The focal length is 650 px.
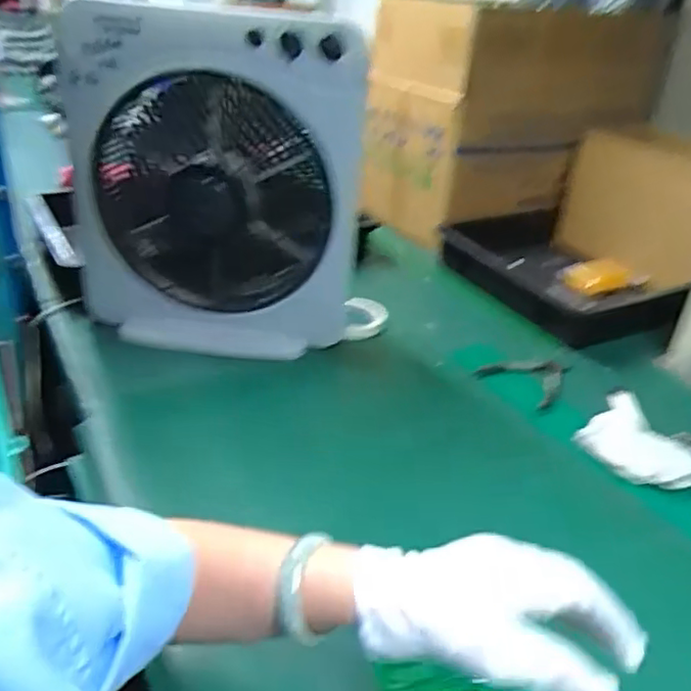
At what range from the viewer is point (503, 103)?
3.592 ft

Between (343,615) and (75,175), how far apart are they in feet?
2.17

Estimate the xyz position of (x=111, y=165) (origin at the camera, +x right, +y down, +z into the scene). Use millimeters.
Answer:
(-290, -224, 800)

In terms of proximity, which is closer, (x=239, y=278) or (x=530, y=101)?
(x=239, y=278)

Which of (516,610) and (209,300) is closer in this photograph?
(516,610)

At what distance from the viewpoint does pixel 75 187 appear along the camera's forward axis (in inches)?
32.56

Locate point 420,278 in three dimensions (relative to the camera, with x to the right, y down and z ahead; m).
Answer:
(0.127, -0.113, 1.101)

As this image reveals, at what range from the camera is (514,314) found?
1012 mm

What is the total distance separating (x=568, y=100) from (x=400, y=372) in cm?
59.9

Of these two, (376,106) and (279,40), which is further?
(376,106)

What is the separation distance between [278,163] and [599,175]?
71.0cm

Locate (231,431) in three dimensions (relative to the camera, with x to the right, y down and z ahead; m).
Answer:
(-0.143, 0.108, 0.814)

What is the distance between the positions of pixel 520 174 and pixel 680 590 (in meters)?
0.80

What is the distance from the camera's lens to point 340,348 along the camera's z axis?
3.020 feet

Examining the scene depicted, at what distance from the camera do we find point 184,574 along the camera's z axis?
1.249ft

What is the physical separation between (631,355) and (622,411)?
19.5cm

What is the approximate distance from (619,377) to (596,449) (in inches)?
8.58

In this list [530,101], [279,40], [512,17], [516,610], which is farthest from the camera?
[530,101]

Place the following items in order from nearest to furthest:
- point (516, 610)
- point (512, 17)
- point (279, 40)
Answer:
point (516, 610) < point (279, 40) < point (512, 17)

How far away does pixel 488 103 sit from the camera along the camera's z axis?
1.09 m

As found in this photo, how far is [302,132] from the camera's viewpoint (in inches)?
29.19

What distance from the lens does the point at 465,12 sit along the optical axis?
3.064 feet

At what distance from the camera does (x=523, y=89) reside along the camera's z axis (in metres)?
1.09
